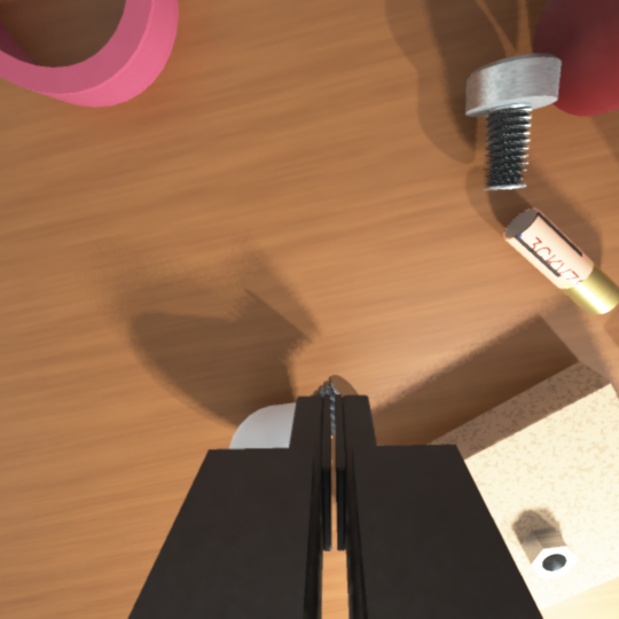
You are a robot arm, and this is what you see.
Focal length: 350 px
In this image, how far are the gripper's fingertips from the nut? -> about 229 millimeters
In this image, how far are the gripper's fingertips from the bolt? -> about 158 millimeters
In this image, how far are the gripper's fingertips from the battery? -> about 164 millimeters
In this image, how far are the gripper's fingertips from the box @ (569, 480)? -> about 218 millimeters
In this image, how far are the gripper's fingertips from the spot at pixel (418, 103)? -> about 168 millimeters
